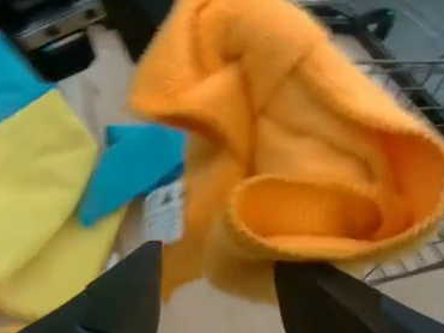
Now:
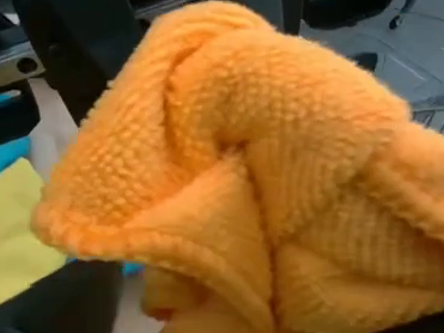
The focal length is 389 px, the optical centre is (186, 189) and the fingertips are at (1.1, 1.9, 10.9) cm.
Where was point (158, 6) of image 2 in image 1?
out of view
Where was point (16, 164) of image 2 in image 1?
[46, 95]
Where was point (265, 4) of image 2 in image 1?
out of view
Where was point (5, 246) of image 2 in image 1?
[37, 162]
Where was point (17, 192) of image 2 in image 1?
[49, 116]
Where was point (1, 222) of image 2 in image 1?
[35, 142]
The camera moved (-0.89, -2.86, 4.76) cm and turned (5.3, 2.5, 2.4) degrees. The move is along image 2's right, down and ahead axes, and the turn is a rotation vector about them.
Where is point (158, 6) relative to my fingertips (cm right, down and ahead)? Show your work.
Same point in image 1: out of view, so can't triangulate
Depth by eye ≈ 12.9 cm
Right of the camera = (x − centre x) × depth / focal length = (158 − 186) × 12.9 / 389 = -0.9 cm
Down from the camera = (y − centre y) × depth / focal length = (6 − 189) × 12.9 / 389 = -6.1 cm
Offset = (right, down, depth) − fingertips = (-0.9, -6.1, 12.9) − (1.1, 1.9, 10.9) = (-2.0, -8.0, 2.0) cm
Is that point where the fingertips would close? no
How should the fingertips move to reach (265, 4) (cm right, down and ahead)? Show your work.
Same point in image 1: out of view, so can't triangulate
Depth by eye ≈ 9.7 cm
Right of the camera = (x − centre x) × depth / focal length = (265 − 186) × 9.7 / 389 = 2.0 cm
Down from the camera = (y − centre y) × depth / focal length = (4 − 189) × 9.7 / 389 = -4.6 cm
Offset = (right, down, depth) − fingertips = (2.0, -4.6, 9.7) − (1.1, 1.9, 10.9) = (0.9, -6.5, -1.2) cm
Is that point where the fingertips would close? no
